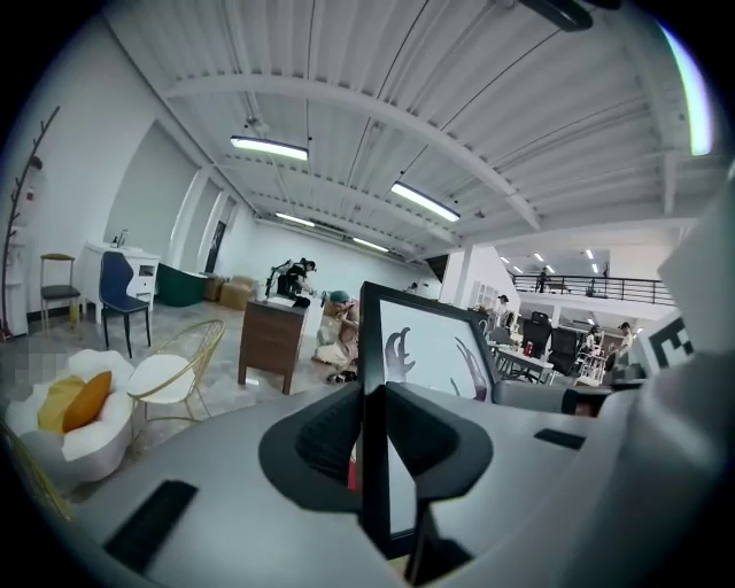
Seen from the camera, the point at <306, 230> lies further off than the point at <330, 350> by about 2.82 m.
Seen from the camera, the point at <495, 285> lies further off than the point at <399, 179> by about 1.96 m.
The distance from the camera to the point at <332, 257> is 5.01 m.
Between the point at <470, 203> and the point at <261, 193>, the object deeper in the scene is the point at <261, 193>.
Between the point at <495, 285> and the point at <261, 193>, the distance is 6.95 m.
